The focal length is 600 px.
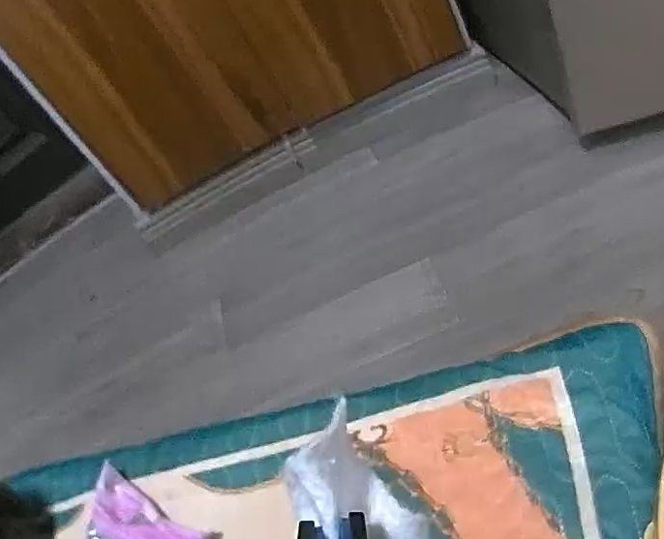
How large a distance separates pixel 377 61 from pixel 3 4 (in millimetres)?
558

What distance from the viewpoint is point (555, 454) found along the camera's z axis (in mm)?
273

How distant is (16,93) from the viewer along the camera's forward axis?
1275 mm

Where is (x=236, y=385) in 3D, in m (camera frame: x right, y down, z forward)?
(-0.122, 0.147, 0.746)

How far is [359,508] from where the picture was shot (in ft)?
0.407

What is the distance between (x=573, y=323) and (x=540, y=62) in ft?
1.250

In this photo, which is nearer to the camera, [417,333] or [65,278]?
[417,333]

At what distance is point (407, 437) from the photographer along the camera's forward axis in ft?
1.045

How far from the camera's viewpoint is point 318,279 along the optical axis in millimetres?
806

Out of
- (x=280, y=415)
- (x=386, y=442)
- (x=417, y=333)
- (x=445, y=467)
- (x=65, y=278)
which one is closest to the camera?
(x=445, y=467)

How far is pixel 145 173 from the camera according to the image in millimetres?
932

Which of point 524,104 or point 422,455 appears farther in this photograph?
point 524,104

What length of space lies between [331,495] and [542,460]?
0.618ft

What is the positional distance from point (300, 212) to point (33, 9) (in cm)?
51.6

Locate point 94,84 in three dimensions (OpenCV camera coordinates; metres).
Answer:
(-0.346, -0.288, 0.812)

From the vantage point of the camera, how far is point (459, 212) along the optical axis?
77.9cm

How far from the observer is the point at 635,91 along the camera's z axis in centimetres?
69.4
